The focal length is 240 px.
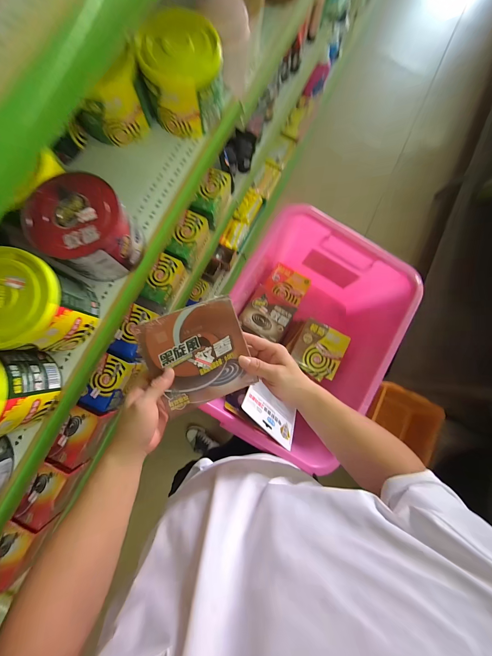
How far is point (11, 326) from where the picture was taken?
315 millimetres

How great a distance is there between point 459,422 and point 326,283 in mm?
935

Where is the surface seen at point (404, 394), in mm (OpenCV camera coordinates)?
(680, 285, 1043)

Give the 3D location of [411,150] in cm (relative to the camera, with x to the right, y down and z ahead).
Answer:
(95.7, -103.0, 140.8)

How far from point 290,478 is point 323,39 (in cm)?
146.3

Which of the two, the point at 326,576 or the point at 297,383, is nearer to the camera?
the point at 326,576

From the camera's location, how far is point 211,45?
39.6 centimetres

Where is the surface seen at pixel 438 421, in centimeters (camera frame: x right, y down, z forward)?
(78.3, 38.0, 98.8)

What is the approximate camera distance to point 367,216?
1470 millimetres

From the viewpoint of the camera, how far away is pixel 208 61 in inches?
15.72

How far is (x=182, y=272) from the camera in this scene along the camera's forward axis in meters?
0.72

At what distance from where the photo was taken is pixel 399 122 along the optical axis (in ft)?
4.95

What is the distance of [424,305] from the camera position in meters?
1.25

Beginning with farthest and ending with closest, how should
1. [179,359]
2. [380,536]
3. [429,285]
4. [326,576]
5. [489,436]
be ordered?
1. [429,285]
2. [489,436]
3. [179,359]
4. [380,536]
5. [326,576]

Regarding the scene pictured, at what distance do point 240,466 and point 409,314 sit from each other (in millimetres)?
513

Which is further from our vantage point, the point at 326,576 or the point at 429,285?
the point at 429,285

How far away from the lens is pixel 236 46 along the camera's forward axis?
1.517ft

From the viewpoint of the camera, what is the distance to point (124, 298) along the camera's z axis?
454mm

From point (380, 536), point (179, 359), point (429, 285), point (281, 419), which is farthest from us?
point (429, 285)

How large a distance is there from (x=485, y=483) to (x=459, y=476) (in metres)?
0.08

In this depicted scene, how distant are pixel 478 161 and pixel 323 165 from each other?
2.890ft

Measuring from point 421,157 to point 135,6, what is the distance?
1722mm

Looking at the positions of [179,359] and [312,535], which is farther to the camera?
[179,359]
